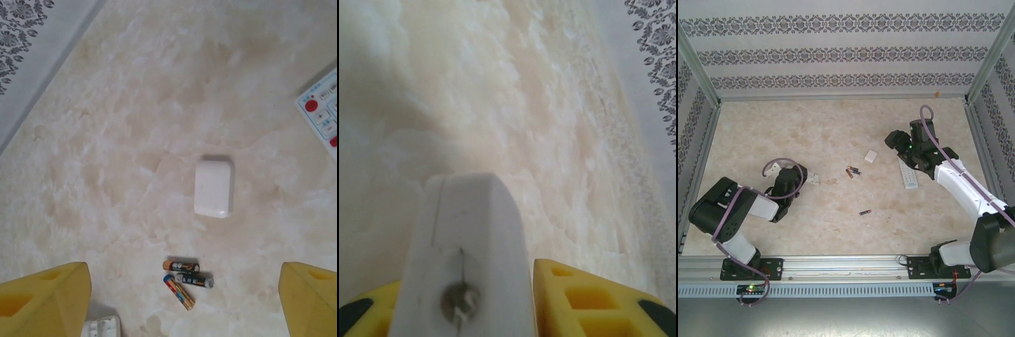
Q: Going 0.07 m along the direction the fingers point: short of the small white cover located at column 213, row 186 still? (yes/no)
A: Yes
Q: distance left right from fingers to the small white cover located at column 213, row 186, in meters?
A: 0.029 m right
